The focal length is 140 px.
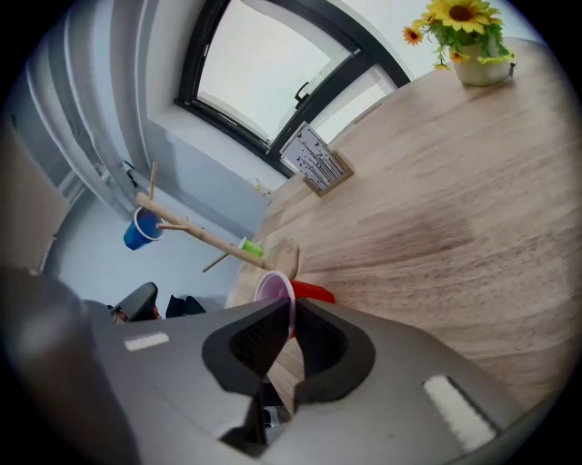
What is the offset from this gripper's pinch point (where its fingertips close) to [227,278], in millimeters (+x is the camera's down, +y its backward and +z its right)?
(527, -1408, -775)

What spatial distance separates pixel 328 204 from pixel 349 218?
0.262 ft

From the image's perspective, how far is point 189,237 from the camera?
4.567 ft

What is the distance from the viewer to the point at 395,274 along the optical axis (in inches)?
4.46

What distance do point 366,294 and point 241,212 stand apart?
124.2 cm

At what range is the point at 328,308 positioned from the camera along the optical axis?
87 millimetres

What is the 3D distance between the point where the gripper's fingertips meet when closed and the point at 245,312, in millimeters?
39

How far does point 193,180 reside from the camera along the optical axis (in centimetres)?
96.8

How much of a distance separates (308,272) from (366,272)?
10.3cm

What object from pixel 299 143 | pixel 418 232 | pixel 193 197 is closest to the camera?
pixel 418 232

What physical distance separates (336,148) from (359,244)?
37.1 centimetres

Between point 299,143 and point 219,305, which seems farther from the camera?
point 219,305

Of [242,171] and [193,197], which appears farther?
[193,197]

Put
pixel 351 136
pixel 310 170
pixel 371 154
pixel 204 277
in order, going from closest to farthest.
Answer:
pixel 371 154
pixel 310 170
pixel 351 136
pixel 204 277

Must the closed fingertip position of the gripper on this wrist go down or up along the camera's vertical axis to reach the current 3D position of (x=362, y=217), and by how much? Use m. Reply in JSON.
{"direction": "up", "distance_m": 0.071}

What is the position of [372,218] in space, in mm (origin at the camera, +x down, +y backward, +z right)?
(-16, -170, 107)

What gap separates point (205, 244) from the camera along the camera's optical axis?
1.481 metres

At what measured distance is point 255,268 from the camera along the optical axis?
452 mm

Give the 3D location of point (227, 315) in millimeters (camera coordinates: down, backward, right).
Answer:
(50, -69, -38)

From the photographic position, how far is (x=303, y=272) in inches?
9.28

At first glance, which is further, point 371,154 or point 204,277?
point 204,277

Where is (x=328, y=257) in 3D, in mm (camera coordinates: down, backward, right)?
(42, -204, 55)

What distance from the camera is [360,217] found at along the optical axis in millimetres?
190

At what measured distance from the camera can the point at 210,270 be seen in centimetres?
143.2

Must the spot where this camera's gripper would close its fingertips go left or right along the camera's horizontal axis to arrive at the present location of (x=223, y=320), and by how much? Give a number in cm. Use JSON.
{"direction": "left", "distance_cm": 3.1}

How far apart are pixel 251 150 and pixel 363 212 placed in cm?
96.8

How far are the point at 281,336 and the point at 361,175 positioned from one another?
271 mm
